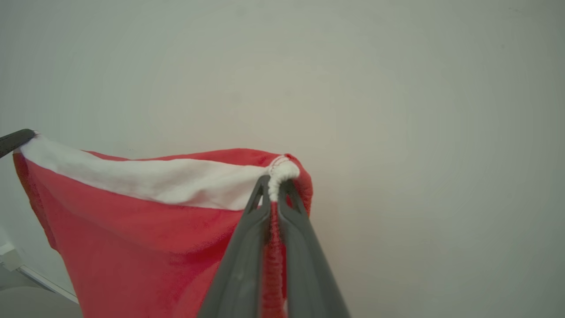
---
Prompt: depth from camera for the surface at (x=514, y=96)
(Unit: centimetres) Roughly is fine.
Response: 17 centimetres

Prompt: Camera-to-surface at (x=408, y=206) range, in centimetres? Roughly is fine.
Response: 22 centimetres

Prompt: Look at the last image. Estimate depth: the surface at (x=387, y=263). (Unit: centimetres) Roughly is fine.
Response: 25 centimetres

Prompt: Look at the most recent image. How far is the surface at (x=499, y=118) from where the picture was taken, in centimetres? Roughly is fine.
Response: 17 centimetres

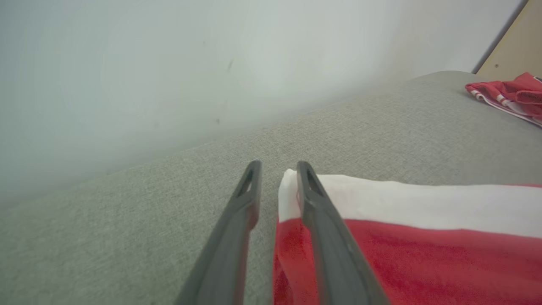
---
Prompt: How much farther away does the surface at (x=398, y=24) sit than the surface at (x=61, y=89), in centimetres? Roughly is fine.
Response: 21 centimetres

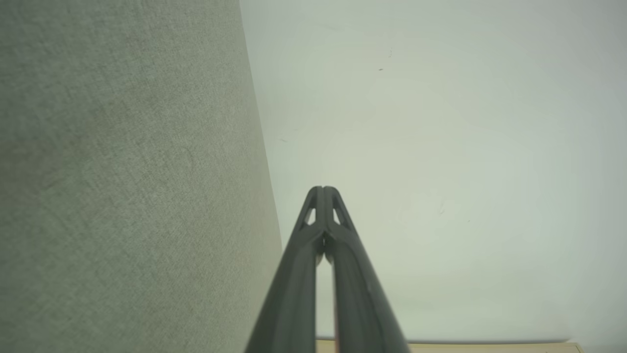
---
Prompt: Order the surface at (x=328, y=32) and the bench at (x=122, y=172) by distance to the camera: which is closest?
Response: the bench at (x=122, y=172)

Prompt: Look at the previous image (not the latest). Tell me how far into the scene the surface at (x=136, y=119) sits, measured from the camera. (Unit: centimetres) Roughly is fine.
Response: 28 centimetres

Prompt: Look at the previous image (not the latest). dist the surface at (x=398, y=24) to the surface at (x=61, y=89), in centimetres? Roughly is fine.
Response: 58 centimetres

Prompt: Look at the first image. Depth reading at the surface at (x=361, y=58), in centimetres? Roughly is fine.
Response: 20 centimetres

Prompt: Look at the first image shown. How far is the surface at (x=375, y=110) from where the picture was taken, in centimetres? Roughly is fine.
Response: 21 centimetres

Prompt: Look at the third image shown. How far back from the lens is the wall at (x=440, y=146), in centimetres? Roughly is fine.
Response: 50 centimetres

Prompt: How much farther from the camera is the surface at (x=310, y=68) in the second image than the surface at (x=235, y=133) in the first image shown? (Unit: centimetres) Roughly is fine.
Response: 10 centimetres

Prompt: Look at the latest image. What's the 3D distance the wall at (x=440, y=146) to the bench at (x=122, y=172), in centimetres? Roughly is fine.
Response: 53 centimetres

